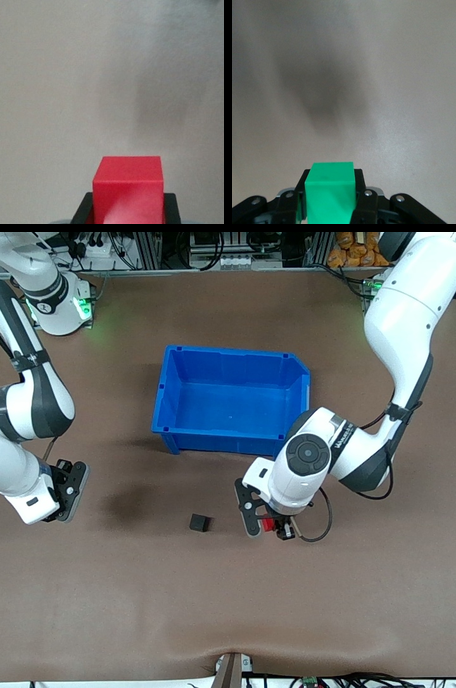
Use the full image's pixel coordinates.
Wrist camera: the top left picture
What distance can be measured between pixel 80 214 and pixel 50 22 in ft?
0.57

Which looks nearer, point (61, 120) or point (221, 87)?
point (221, 87)

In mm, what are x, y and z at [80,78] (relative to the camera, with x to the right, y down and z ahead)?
(-27, -29, 247)

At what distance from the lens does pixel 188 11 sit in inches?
8.86

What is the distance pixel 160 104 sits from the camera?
9.19 inches

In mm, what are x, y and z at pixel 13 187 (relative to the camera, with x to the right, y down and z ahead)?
(-88, 68, 265)

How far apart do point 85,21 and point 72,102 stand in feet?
0.23

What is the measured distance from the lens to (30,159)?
260mm

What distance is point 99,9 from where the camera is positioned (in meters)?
0.24

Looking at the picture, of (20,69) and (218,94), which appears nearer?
(218,94)

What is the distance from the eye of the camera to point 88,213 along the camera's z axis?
0.14 m

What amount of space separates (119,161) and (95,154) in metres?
0.09

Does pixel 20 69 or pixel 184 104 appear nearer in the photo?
pixel 184 104

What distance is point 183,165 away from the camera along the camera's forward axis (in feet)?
0.76

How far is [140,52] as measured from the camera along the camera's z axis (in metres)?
0.23

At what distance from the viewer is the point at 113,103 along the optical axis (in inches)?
9.52
